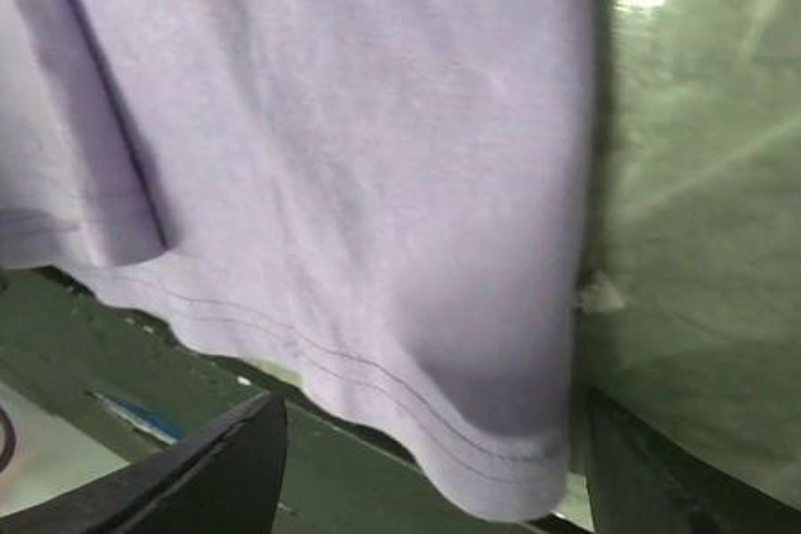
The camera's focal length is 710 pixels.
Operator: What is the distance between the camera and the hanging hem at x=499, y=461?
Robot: 15.4 cm
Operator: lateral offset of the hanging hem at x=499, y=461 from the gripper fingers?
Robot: right 1.4 cm
